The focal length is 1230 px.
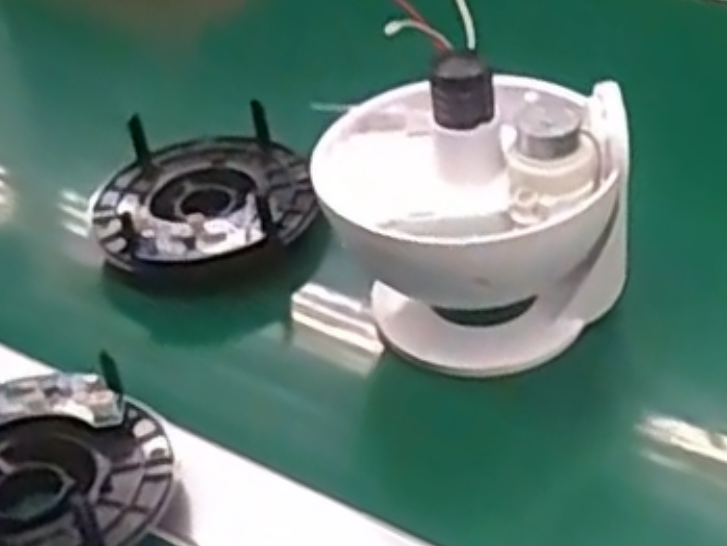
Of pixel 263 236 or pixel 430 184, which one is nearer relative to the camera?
pixel 430 184

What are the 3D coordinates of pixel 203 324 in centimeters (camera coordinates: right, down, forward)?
(-7.2, 2.3, 57.5)

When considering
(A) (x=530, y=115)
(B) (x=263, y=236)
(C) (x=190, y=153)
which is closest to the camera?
(A) (x=530, y=115)

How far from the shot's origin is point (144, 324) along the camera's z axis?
57.5cm

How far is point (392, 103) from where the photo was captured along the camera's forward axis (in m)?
0.516

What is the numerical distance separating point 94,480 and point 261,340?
0.147 meters

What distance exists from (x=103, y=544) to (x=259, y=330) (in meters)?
0.172

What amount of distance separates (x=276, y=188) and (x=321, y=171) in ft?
0.292

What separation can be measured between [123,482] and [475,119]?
0.181 m

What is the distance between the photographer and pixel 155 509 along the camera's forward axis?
432 mm

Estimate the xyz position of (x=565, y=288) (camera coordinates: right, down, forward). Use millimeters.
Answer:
(83, 6, 503)

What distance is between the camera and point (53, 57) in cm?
127.4

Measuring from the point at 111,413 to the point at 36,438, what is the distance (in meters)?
0.031

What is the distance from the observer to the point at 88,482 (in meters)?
0.444

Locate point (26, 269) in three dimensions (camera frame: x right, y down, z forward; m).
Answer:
(-0.158, -0.001, 0.607)

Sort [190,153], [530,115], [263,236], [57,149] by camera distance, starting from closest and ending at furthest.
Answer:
[530,115] → [263,236] → [190,153] → [57,149]

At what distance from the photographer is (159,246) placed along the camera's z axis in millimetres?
537

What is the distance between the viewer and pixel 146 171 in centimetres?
59.3

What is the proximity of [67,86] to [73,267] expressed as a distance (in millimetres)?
714

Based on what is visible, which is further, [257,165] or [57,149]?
[57,149]

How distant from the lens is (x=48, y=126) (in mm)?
1315

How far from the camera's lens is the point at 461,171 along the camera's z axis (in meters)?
0.464

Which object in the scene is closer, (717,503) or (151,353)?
(717,503)
